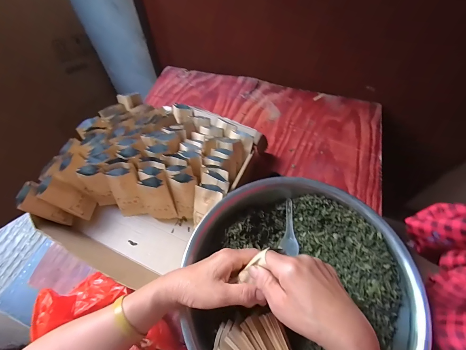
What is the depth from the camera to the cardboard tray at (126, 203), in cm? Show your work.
Edge pixels: (203, 109), (77, 257)
Actual size across the line of sight ≈ 38.1 cm
Apparent size = √((203 - 77)² + (257 - 109)²) = 194 px
Focal length ≈ 250 px
Depth = focal length · actual size / apparent size = 250 · 38.1 / 194 = 49.1 cm
